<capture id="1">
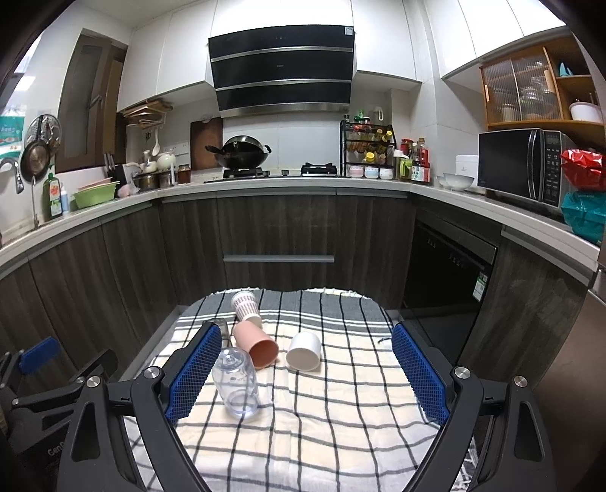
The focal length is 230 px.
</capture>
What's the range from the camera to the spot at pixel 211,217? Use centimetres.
It's roughly 113.5 centimeters from the lens.
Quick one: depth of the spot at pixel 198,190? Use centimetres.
Close to 105.9 centimeters.
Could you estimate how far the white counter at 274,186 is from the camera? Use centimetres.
Depth: 105.0 centimeters.
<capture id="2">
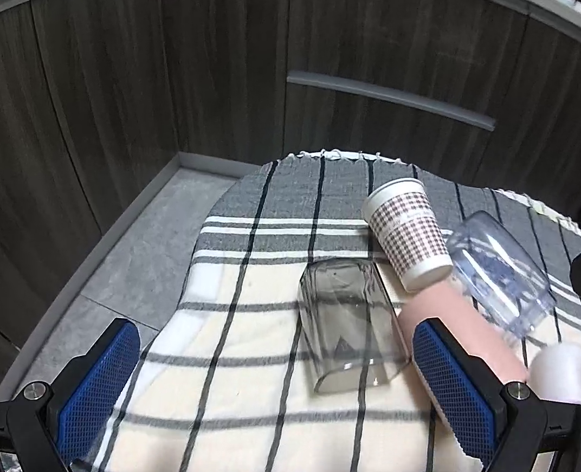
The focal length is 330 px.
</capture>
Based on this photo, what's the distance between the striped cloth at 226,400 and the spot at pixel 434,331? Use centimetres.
Around 18.4 centimeters, point to point.
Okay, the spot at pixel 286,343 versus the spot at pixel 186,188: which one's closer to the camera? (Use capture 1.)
The spot at pixel 286,343 is closer to the camera.
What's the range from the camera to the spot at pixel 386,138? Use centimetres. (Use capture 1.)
Roughly 128.7 centimeters from the viewpoint.
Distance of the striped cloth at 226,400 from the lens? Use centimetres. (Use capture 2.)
Close to 22.7 centimeters.
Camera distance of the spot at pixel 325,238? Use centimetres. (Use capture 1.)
Depth: 116.9 centimeters.
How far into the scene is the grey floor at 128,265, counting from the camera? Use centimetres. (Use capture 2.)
89.9 centimeters, roughly.
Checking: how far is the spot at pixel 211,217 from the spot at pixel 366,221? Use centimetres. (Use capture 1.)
Around 80.3 centimeters.
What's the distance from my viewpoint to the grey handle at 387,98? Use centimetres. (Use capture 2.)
The grey handle at 387,98 sits about 80.9 centimeters away.
